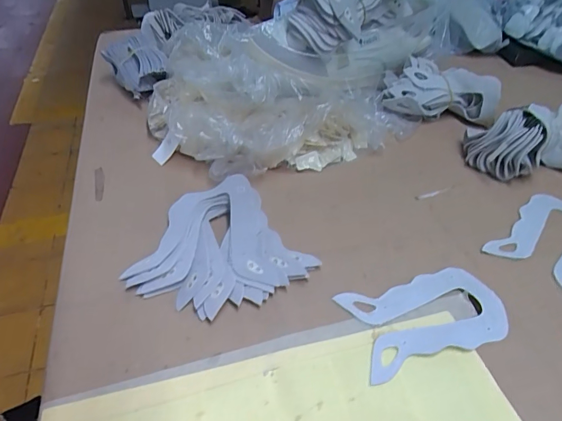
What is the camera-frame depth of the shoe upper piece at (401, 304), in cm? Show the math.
Edges: (371, 359), (505, 309)
Real size parallel to the image plane ≈ 11.8 cm
Size in the image = √((505 - 371)² + (359 - 309)²) = 143 px
Focal length ≈ 400 px
Depth = focal length × real size / size in the image = 400 × 11.8 / 143 = 33.0 cm
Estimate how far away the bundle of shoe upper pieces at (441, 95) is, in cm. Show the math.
Edges: (384, 78), (496, 109)
Real size parallel to the image plane ≈ 15.6 cm
Size in the image = √((496 - 384)² + (109 - 78)²) = 116 px
Depth = focal length × real size / size in the image = 400 × 15.6 / 116 = 53.8 cm
